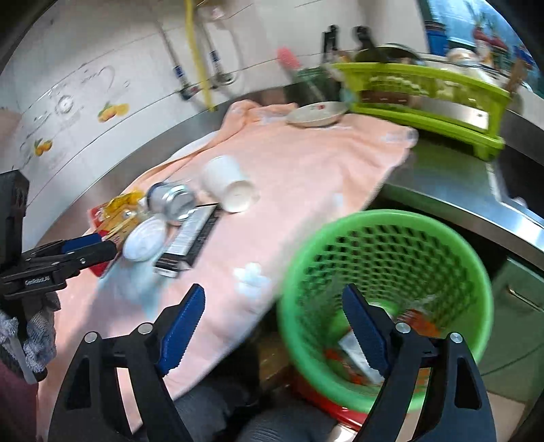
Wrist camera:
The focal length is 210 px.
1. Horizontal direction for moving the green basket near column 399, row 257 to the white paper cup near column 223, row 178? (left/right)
left
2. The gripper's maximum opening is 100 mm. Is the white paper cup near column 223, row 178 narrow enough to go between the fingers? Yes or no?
yes
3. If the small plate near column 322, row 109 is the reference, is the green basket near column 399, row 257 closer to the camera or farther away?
closer
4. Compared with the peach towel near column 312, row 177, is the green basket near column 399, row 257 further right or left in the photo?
right
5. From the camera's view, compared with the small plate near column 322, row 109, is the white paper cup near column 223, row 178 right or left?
left
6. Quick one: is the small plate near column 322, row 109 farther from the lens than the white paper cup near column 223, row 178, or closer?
farther
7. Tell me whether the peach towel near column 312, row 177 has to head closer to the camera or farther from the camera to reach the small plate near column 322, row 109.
farther
